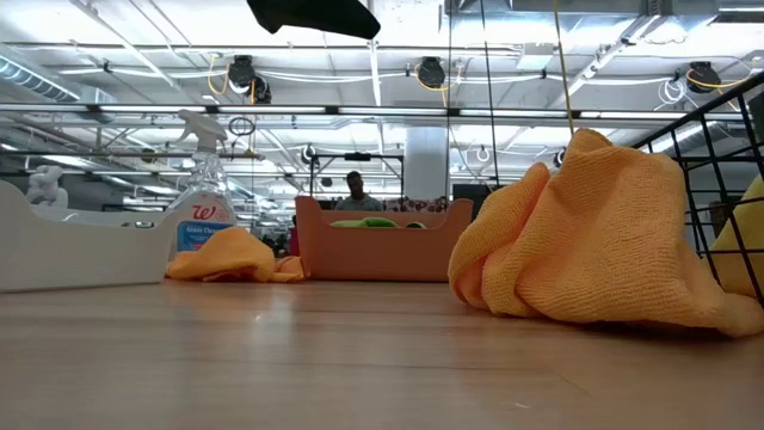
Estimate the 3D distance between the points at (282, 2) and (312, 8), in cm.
2.1
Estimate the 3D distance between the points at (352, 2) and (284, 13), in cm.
4.6
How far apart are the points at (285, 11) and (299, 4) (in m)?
0.01
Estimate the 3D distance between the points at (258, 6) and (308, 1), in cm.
4.4
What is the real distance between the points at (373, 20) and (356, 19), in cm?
1.1
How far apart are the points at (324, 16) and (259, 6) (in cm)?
5.6
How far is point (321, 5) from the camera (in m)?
0.25
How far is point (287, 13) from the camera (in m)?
0.26
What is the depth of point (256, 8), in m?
0.27
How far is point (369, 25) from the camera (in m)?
0.25
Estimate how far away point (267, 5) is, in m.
0.25
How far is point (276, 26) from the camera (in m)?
0.29
